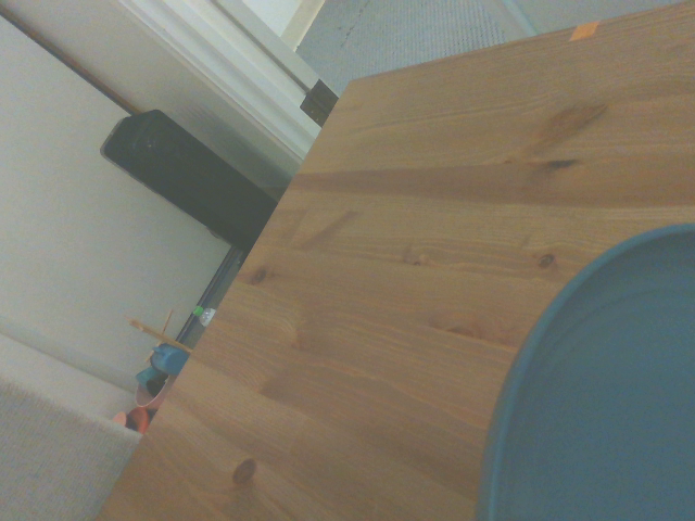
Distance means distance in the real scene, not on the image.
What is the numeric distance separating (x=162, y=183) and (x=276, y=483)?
5.782 feet

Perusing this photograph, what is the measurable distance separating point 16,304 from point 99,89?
2.695ft

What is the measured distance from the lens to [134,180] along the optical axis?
2.459 m

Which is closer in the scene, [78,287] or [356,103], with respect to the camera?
[356,103]

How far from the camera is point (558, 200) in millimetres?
444

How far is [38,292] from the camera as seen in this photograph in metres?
2.265

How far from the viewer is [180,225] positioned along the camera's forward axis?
2.581m

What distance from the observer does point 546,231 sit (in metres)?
0.436

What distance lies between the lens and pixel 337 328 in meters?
0.541

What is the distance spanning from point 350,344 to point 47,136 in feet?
6.831

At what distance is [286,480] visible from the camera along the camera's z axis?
1.592 ft

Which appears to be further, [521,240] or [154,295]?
[154,295]

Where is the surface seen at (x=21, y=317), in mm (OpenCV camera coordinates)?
(-1088, 165, 2234)

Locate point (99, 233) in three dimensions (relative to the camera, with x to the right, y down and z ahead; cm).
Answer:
(-88.2, -12.5, 238.2)

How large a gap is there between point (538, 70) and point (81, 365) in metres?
2.185

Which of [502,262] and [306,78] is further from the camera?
[306,78]

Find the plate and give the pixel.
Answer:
(608, 401)

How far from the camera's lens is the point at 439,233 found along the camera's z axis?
0.515 metres
